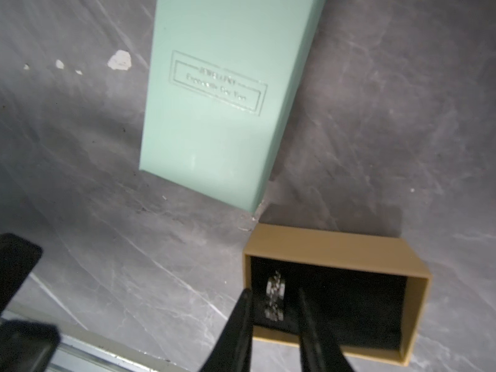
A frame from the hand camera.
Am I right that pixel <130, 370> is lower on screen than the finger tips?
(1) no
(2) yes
2
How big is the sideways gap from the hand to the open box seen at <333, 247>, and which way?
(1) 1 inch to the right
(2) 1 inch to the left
1
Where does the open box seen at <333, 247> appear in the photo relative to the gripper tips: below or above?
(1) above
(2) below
1
